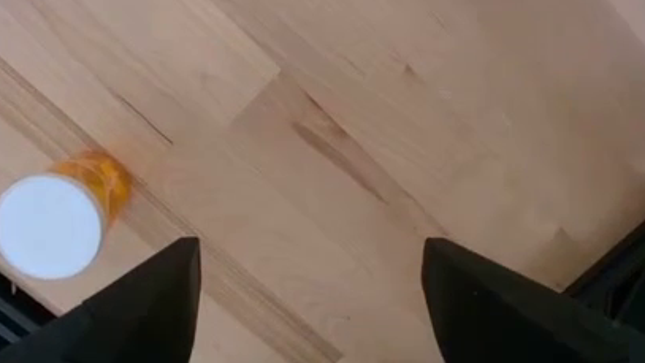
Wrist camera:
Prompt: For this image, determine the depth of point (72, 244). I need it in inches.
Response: 8.1

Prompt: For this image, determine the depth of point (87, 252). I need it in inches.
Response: 8.1

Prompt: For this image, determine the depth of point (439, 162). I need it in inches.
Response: 11.3

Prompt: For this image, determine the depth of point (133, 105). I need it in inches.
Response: 10.1

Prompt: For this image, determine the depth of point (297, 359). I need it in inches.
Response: 12.2

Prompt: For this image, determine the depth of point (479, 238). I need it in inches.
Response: 12.0

